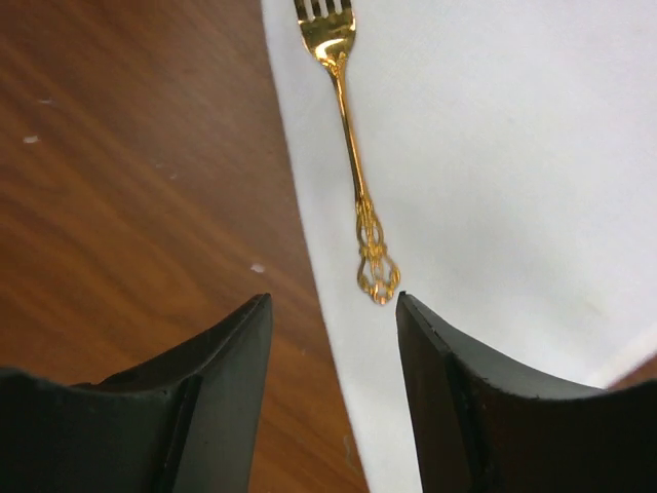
Prompt: How far is the point at (523, 57) from where the picture was taken?
(A) 8in
(B) 11in
Response: A

Prompt: In this image, is the point at (400, 277) over 5.3in away from the camera?
(A) Yes
(B) No
Response: A

Prompt: I want to know how far the point at (470, 263) is from the camera.
(A) 5in
(B) 18in
(C) 9in
(D) 3in
Response: C

Prompt: Out of the point at (345, 383) and the point at (214, 203), which one is the farther away?
(A) the point at (345, 383)
(B) the point at (214, 203)
Response: A

Prompt: Need depth of the point at (65, 147) from the camera.
(A) 9in
(B) 95in
(C) 20in
(D) 43in
Response: A

